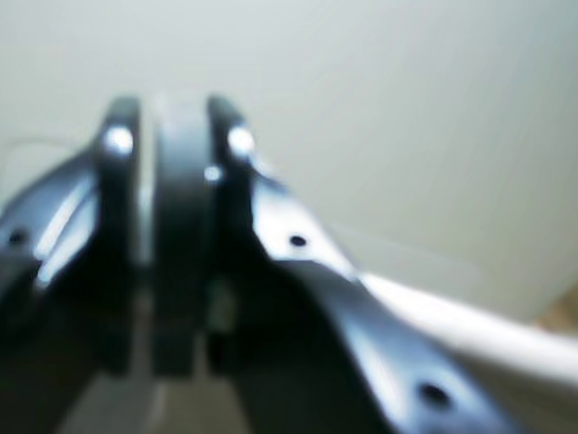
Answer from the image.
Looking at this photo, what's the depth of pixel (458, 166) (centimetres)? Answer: 67 centimetres
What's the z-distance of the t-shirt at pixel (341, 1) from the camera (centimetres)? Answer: 53 centimetres
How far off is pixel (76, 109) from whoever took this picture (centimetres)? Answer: 55 centimetres
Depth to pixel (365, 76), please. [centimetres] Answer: 58 centimetres
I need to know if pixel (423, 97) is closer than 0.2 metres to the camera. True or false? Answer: false
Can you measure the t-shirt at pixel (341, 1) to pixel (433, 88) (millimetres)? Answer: 123 millimetres
